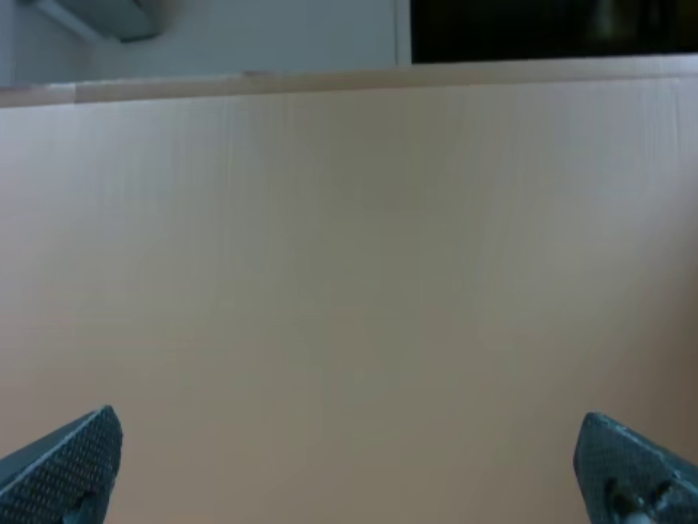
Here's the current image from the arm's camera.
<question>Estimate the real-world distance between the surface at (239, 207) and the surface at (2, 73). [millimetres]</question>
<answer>1986 mm</answer>
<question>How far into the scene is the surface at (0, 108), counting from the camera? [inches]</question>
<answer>30.7 in</answer>
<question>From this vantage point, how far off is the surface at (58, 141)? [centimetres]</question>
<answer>76.2 cm</answer>
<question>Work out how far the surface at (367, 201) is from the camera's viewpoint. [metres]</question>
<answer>0.685 m</answer>
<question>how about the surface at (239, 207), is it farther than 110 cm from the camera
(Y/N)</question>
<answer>N</answer>
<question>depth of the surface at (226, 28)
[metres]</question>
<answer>2.093 m</answer>
